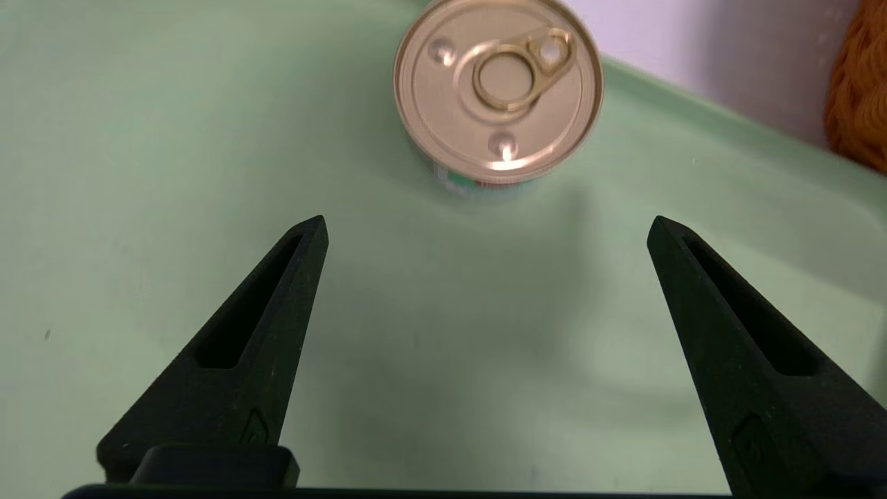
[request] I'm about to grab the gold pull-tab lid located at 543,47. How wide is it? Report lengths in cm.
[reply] 2.1 centimetres.
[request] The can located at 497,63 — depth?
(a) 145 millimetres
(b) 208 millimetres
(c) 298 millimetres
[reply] a
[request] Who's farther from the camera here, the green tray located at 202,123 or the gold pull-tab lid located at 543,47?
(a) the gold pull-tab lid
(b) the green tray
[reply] b
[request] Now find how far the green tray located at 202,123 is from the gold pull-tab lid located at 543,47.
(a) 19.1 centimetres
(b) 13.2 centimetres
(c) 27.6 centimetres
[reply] b
